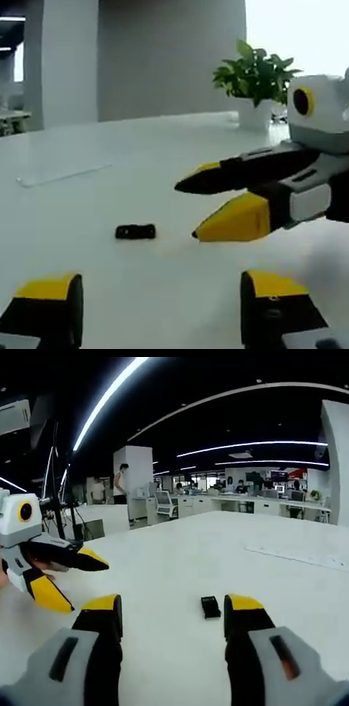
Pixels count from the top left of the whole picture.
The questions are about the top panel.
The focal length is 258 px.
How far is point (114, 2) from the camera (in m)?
3.458
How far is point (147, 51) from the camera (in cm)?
320.1
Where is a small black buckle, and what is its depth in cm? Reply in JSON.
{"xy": [135, 232], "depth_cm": 26.3}
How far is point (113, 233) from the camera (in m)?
0.264
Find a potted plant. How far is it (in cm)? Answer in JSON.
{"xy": [254, 79], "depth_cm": 92.8}
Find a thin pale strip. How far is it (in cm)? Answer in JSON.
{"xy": [63, 174], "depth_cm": 44.7}
